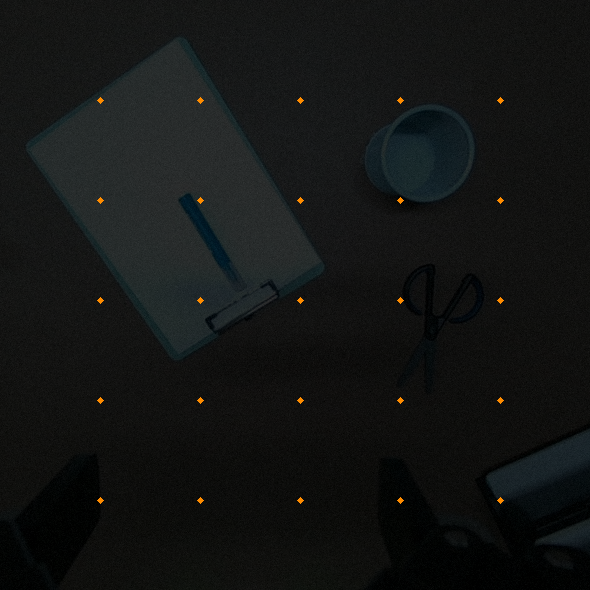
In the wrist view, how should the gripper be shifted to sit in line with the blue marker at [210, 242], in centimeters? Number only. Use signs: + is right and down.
-5.9, -7.7
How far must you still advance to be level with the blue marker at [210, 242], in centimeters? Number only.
40.0
